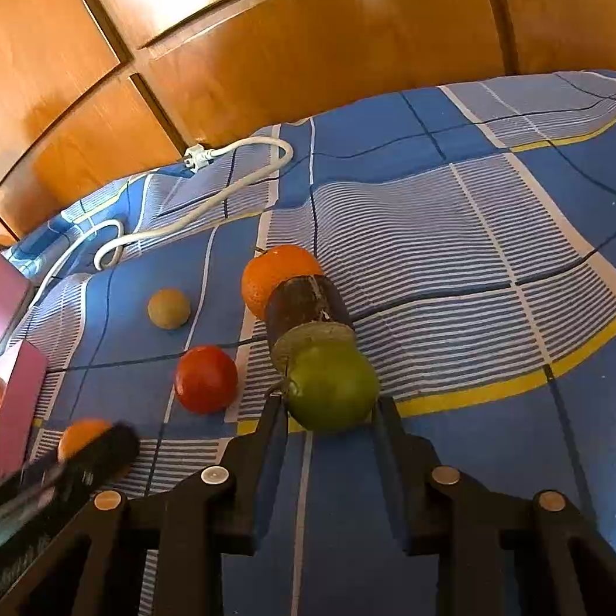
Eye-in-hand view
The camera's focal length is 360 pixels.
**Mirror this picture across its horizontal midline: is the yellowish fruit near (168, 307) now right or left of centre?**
left

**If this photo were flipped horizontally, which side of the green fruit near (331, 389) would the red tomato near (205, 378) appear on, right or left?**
right

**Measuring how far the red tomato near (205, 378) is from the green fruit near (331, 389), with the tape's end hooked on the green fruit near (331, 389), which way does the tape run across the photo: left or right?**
left

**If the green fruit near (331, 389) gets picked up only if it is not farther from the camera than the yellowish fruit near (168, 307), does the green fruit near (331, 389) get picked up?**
yes

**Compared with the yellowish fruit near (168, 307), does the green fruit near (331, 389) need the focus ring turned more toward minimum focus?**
yes

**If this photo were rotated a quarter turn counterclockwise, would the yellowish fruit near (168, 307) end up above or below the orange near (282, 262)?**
below

